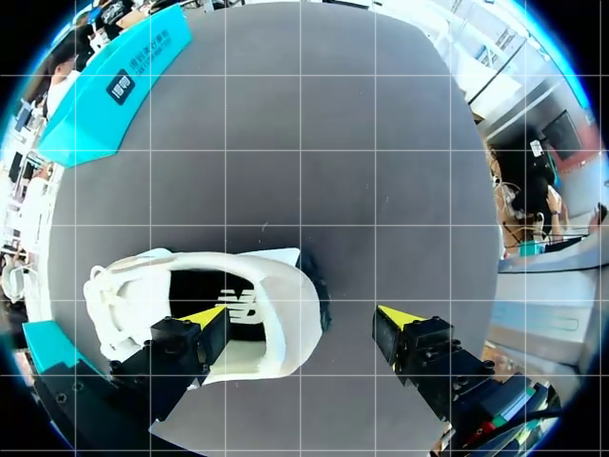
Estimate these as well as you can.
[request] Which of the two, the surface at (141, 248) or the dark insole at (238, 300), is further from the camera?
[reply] The surface at (141, 248)
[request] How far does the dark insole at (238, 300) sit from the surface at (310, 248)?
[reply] 9 centimeters
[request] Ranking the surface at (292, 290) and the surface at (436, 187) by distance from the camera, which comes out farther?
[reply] The surface at (436, 187)
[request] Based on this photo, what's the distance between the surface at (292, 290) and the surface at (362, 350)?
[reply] 14 centimeters
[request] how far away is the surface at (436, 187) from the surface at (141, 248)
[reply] 38 centimeters
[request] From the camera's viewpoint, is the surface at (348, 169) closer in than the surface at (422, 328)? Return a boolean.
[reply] False
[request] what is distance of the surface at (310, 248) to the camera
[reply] 20 centimeters
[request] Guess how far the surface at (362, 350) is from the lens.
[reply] 18 centimeters
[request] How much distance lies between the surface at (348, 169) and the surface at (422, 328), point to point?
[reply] 18 centimeters
